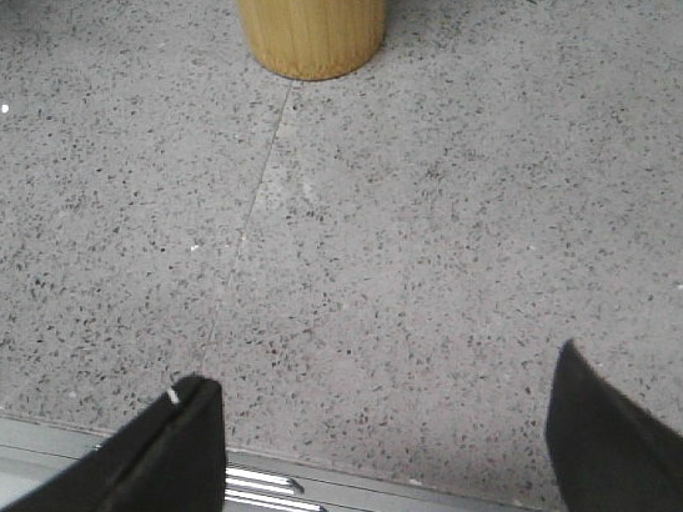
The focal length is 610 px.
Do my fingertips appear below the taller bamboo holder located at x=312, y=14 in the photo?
yes
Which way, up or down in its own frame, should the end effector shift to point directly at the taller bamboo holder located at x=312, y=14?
up
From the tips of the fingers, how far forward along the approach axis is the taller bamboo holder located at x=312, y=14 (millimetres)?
217 mm
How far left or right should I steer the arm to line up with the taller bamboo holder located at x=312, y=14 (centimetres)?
3.2 cm to the left
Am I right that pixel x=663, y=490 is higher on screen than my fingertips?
no
